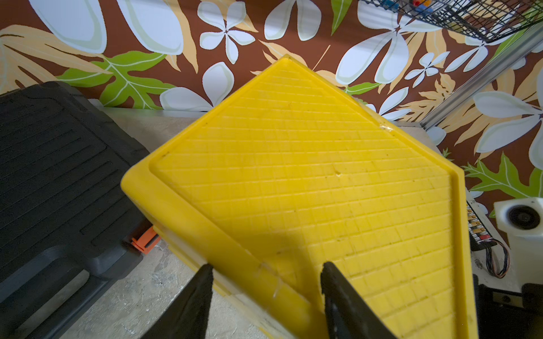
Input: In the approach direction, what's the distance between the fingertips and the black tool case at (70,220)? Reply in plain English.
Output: Counting only the direction the gripper points, the black tool case at (70,220) is ahead of the jaw tips by 9.4 cm.
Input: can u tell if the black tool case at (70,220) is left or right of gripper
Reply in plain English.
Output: To center on the black tool case at (70,220), the arm must translate left.
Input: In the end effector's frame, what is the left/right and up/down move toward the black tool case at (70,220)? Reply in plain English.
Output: To center the black tool case at (70,220) on the tool axis, the gripper moves 21.2 cm left and 5.2 cm down.
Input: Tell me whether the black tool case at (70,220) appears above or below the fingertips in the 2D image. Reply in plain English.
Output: In the 2D image, the black tool case at (70,220) is above the fingertips.
